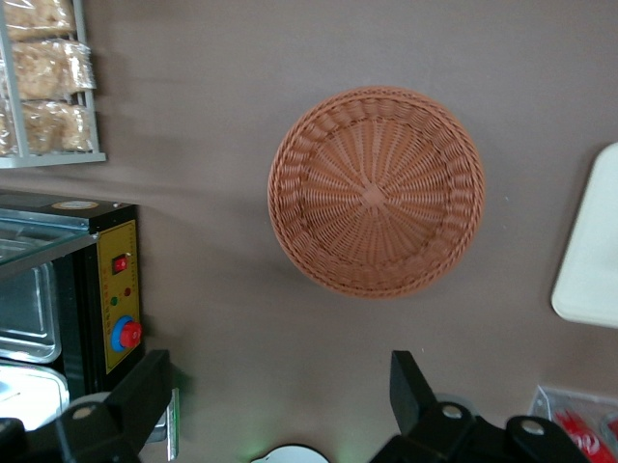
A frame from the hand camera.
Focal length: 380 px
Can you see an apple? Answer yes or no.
no

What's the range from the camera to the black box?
55.6 centimetres

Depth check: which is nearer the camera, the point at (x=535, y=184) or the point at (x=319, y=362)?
the point at (x=535, y=184)

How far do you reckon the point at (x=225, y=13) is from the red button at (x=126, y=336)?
52.3 centimetres

